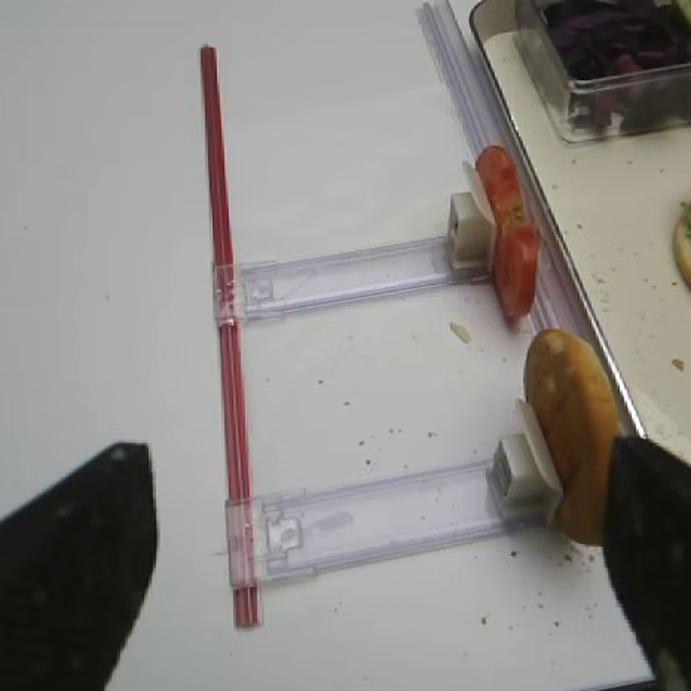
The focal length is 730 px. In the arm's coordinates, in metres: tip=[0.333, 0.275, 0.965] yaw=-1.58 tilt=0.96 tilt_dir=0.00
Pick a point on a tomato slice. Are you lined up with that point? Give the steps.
Tomato slice: pixel (517, 244)
Spot straight below the gripper: (384, 677)
Offset right in the picture ≈ 0.067 m
Offset up in the picture ≈ 0.181 m
Picture right, in the arm's axes = (cos(yaw), sin(yaw)) = (cos(-1.58), sin(-1.58)) = (-0.009, -1.000)
Picture up, in the arm's axes = (-sin(yaw), cos(yaw)) = (1.000, -0.009)
Move = offset right × picture right + offset up × picture up = 0.067 × (-0.009, -1.000) + 0.181 × (1.000, -0.009) = (0.180, -0.069) m
Goal = tip + move = (0.333, 0.275) + (0.180, -0.069) = (0.513, 0.206) m
Distance to move = √(0.180² + (-0.069)²) = 0.193 m
Lined up (within 0.02 m)? 0.193 ≥ 0.02, so no
